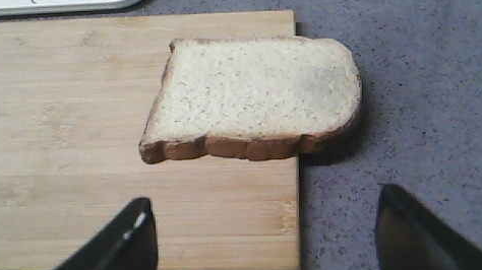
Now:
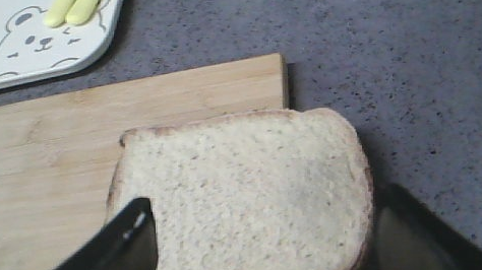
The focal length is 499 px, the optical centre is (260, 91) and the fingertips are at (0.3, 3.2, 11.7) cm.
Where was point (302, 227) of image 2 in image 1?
[311, 102]
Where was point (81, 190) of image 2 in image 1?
[132, 78]
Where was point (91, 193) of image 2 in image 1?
[140, 80]
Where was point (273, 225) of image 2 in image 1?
[290, 100]
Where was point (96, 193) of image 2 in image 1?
[144, 80]
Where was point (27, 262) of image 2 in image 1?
[89, 117]
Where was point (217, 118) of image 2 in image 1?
[248, 37]
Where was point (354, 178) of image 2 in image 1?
[348, 79]
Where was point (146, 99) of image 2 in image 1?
[185, 28]
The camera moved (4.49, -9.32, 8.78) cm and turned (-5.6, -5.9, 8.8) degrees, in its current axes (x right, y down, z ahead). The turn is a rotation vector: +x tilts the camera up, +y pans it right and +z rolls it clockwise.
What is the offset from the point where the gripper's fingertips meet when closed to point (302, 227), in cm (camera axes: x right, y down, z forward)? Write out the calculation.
Match in image 1: (311, 102)
Lens distortion: small
Corrected for the turn = (311, 102) rotated by (5.6, 5.9, -8.8) degrees = (361, 41)
Disparity in y = 41 - 227 = -186 px
Pixels from centre = 41 - 91 = -50 px
Depth = (focal length * move down - pixels from centre * move ahead) / disparity = (499 * (-9.32) - (-50) * 8.78) / (-186) = (-4650.68 - (-439)) / (-186) = -4211.68 / (-186) = 22.6 cm
Right of the camera = (x - centre x) * depth / focal length = (302 - 260) * 22.6 / 499 = 1.9 cm
Down from the camera = (y - centre y) * depth / focal length = (227 - 91) * 22.6 / 499 = 6.2 cm
From the fingertips = (right, down, depth) - fingertips = (1.9, 6.2, 22.6) - (0.3, 3.2, 11.7) = (1.6, 3.0, 10.9) cm
Would closing now pinch that exact spot? no
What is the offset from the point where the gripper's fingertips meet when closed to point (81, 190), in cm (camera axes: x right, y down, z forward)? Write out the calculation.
Match in image 1: (132, 78)
Lens distortion: small
Corrected for the turn = (132, 78) rotated by (5.6, 5.9, -8.8) degrees = (181, 45)
Disparity in y = 45 - 190 = -145 px
Pixels from centre = 45 - 91 = -46 px
Depth = (focal length * move down - pixels from centre * move ahead) / disparity = (499 * (-9.32) - (-46) * 8.78) / (-145) = (-4650.68 - (-403.88)) / (-145) = -4246.8 / (-145) = 29.3 cm
Right of the camera ~ -10.4 cm
Down from the camera ~ 5.7 cm
From the fingertips = (right, down, depth) - fingertips = (-10.4, 5.7, 29.3) - (0.3, 3.2, 11.7) = (-10.7, 2.5, 17.6) cm
Would closing now pinch that exact spot? no
